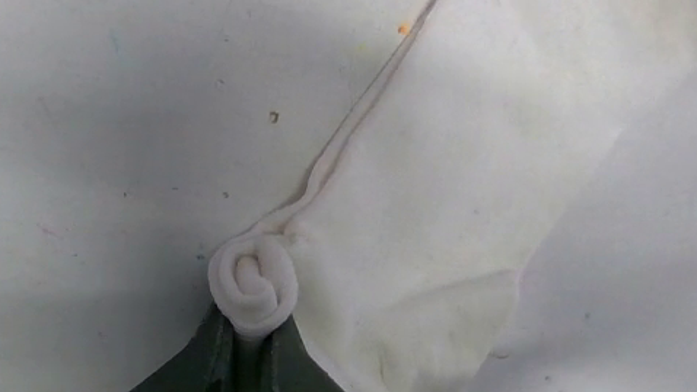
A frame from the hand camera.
Query: Is the plain white fabric sock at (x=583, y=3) rightward of where the gripper currently is? Return JSON.
Result: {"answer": true}
Query: How far in the gripper's pointing direction does the plain white fabric sock lie beyond the fingertips? (in cm) No need to be exact. Return JSON.
Result: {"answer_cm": 9}
